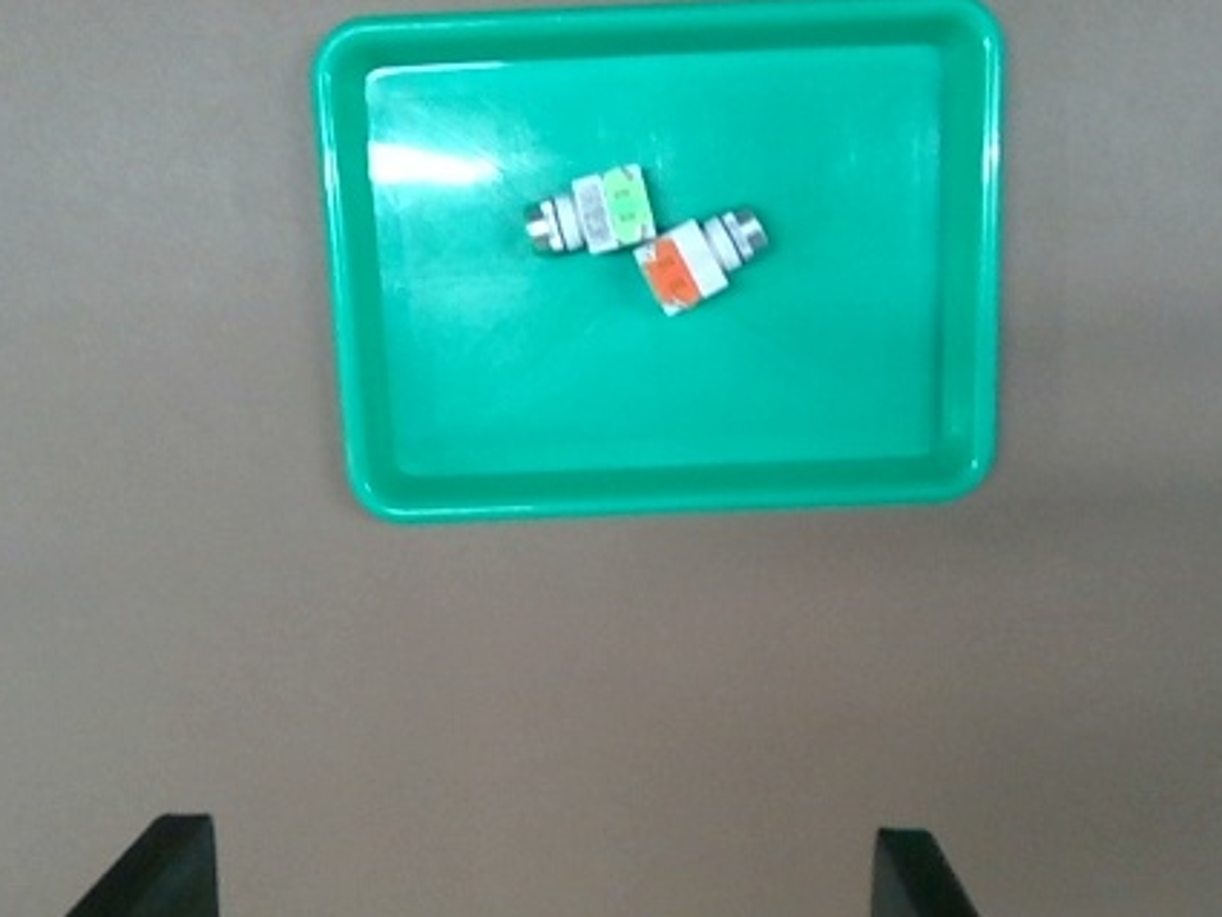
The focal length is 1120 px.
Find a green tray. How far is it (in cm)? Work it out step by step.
Pixel: (521, 386)
Edges: (330, 271), (997, 244)
Size in pixels = √((997 - 330)² + (271 - 244)²) = 668 px
True size ≈ 33.7 cm
Depth = focal length × true size / size in pixels = 1120 × 33.7 / 668 = 56.5 cm
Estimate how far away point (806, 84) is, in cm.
56.2
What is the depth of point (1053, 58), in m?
0.562
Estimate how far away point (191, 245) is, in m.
0.578
